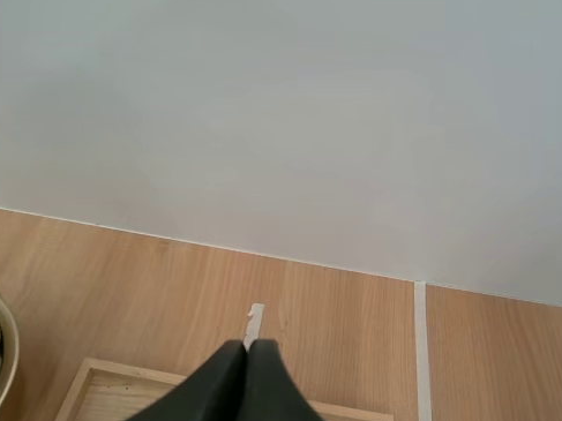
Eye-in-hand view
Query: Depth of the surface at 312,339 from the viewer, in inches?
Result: 16.4
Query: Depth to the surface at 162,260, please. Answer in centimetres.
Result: 46.3
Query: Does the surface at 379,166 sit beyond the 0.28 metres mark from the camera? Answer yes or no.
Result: yes
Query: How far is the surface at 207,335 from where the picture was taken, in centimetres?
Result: 41.3
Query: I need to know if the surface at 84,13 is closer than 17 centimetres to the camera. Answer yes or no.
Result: no
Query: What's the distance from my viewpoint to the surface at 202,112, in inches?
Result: 13.7
